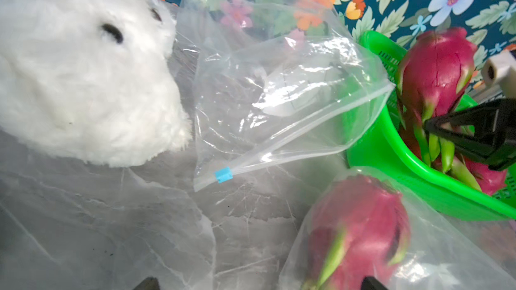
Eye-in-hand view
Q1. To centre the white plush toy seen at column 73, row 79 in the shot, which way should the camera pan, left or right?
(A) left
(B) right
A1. (A) left

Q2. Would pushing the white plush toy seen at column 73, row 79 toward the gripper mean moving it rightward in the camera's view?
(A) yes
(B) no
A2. (A) yes

